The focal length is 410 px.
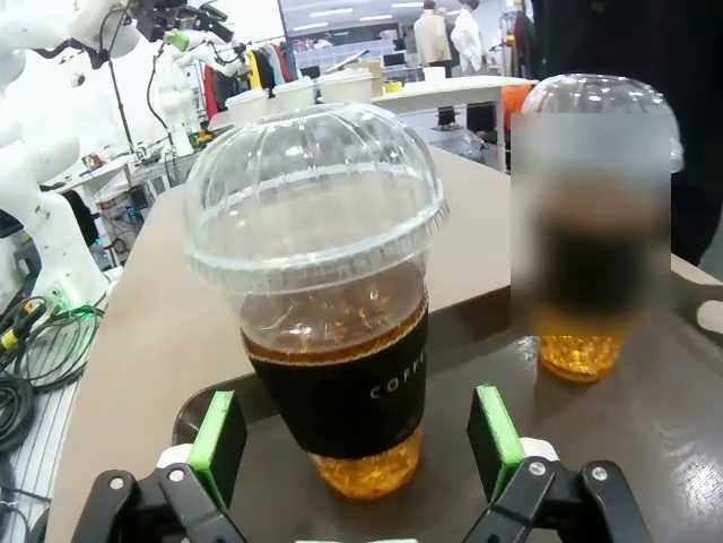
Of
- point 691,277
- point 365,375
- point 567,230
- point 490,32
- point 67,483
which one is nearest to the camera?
point 365,375

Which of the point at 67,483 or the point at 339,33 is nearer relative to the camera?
the point at 67,483

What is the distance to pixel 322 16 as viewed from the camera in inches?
186.48

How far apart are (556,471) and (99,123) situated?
283.2 centimetres

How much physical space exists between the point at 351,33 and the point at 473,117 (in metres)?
2.241

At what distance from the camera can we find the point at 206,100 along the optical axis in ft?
12.183

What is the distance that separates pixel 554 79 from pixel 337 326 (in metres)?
0.159

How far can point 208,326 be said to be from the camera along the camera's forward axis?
366 mm

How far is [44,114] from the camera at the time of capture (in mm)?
1899

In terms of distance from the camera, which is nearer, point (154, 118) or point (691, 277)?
point (691, 277)

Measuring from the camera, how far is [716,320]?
0.237 m

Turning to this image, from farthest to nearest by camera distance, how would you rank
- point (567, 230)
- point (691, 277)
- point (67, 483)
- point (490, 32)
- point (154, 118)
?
point (490, 32) → point (154, 118) → point (691, 277) → point (67, 483) → point (567, 230)

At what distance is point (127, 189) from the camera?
2294 mm

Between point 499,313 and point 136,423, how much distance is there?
28.6 centimetres

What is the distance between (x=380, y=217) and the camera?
11.1 cm

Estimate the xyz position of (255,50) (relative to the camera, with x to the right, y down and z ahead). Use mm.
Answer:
(-1095, -2374, 3636)

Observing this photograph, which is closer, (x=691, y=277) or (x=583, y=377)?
(x=583, y=377)

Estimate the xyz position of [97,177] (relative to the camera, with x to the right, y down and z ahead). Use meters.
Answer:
(-1.642, -0.654, 2.112)

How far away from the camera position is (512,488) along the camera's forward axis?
81 millimetres

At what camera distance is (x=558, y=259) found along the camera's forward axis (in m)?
0.195

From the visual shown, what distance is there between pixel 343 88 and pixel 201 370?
0.574 metres

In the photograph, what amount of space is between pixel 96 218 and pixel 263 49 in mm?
2563

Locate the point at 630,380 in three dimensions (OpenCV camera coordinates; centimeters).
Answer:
(17.5, 6.4, 22.3)
